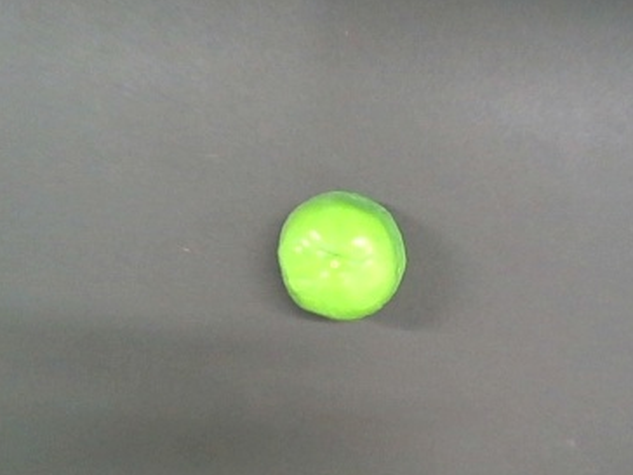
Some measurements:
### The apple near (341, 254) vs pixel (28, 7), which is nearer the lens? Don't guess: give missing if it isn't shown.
The apple near (341, 254)

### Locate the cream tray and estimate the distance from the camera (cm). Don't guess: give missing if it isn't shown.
missing

